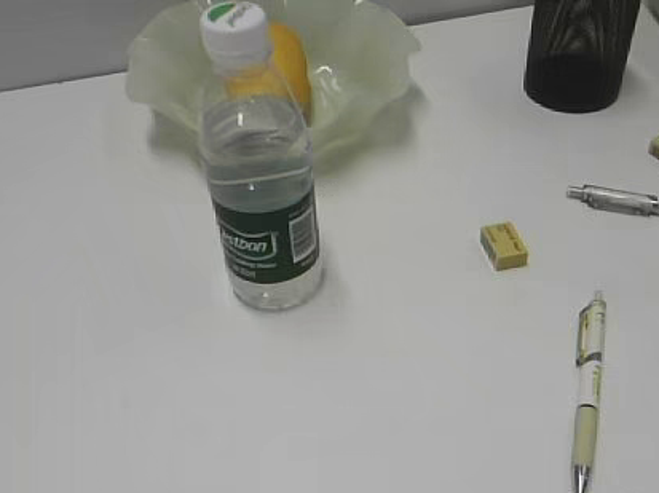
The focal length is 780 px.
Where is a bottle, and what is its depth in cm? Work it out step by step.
Position in the image: (256, 142)
Endpoints: (205, 167), (311, 142)
Size in the image = sqrt((311 - 205)^2 + (167 - 142)^2) = 109 px
Physical size ≈ 5.7 cm
Distance = focal length * physical size / size in the image = 780 * 5.7 / 109 = 40.8 cm
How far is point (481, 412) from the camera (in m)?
0.426
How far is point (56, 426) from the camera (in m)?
0.421
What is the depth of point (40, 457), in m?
0.409
